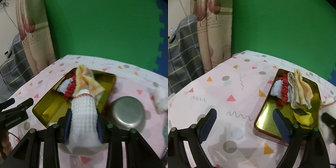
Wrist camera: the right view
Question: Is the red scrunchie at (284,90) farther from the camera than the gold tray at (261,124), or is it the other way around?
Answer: the red scrunchie

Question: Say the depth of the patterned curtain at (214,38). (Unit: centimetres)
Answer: roughly 35.1 cm

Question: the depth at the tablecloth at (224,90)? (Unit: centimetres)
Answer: roughly 25.7 cm

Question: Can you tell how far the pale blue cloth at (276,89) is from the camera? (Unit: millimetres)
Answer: roughly 232 mm

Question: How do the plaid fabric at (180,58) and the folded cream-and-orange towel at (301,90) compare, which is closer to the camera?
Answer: the folded cream-and-orange towel

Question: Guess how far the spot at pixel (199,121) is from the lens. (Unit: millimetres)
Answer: roughly 69 mm

